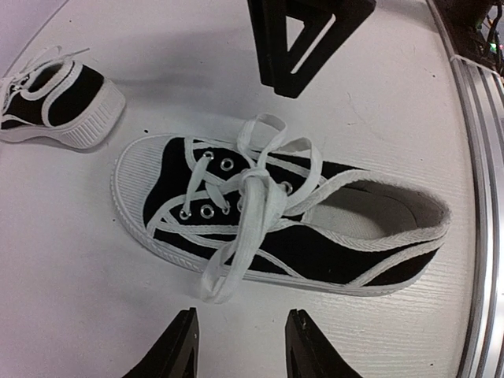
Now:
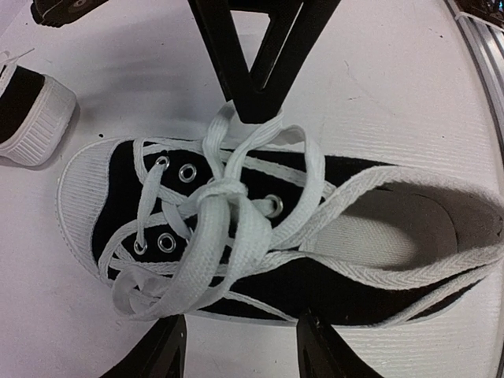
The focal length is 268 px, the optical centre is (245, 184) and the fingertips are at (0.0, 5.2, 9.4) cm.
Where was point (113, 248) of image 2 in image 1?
[161, 214]
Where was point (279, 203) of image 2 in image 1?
[290, 187]
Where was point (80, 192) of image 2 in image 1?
[137, 171]
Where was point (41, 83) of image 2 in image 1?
[101, 81]
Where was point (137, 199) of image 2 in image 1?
[186, 179]
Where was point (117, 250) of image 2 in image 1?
[165, 215]
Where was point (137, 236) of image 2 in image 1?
[183, 206]
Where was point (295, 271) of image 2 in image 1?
[296, 233]
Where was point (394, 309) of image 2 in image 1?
[362, 266]
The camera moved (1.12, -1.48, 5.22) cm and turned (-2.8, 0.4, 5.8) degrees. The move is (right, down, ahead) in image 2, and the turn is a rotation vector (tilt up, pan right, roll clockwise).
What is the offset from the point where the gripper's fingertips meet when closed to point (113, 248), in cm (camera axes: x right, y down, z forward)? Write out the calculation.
In image 1: (161, 214)
Lens distortion: too large to triangulate
Depth ~ 12.0 cm
Right of the camera ~ -6.6 cm
Down from the camera ~ 3.2 cm
From the fingertips = (right, down, depth) - fingertips = (-6.6, 3.2, 12.0) - (0.0, 5.2, 9.4) = (-6.6, -2.0, 2.6) cm
Is that point where the fingertips would close? no
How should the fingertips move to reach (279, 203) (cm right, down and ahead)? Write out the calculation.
In image 1: (290, 187)
Lens distortion: small
Corrected for the turn = (290, 187) rotated by (2.8, -0.4, -5.8) degrees = (288, 169)
Disparity in y = 169 - 203 = -34 px
Pixels from centre = 169 - 184 = -15 px
Depth = (focal length * move down - pixels from centre * move ahead) / disparity = (268 * (-1.48) - (-15) * 5.22) / (-34) = (-396.64 - (-78.3)) / (-34) = -318.34 / (-34) = 9.4 cm
Right of the camera = (x - centre x) * depth / focal length = (279 - 245) * 9.4 / 268 = 1.2 cm
Down from the camera = (y - centre y) * depth / focal length = (203 - 184) * 9.4 / 268 = 0.7 cm
From the fingertips = (right, down, depth) - fingertips = (1.2, 0.7, 9.4) - (0.0, 5.2, 9.4) = (1.2, -4.5, 0.0) cm
Is that point where the fingertips would close? no
